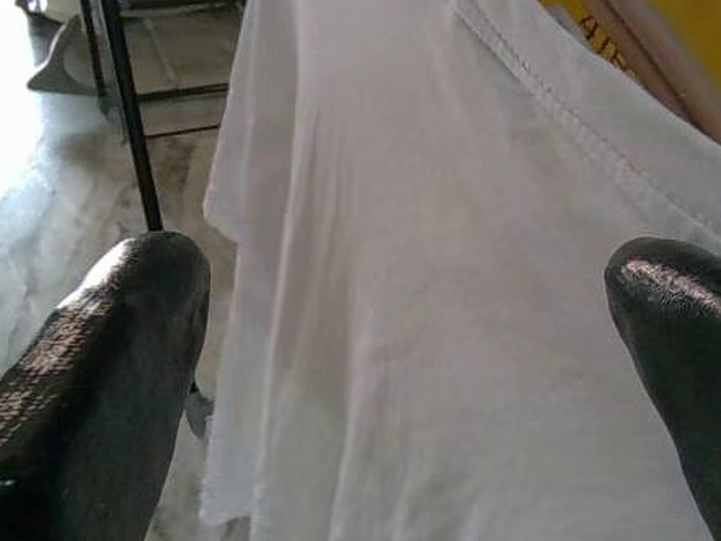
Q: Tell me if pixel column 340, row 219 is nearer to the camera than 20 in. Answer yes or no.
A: Yes.
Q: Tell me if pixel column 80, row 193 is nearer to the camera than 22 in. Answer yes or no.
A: No.
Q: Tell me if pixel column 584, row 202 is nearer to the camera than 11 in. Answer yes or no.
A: Yes.
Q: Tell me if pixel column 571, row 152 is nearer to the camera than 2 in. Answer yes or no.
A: No.
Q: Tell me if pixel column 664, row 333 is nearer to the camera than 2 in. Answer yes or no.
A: No.
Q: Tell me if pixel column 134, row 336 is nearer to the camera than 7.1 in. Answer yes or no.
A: Yes.
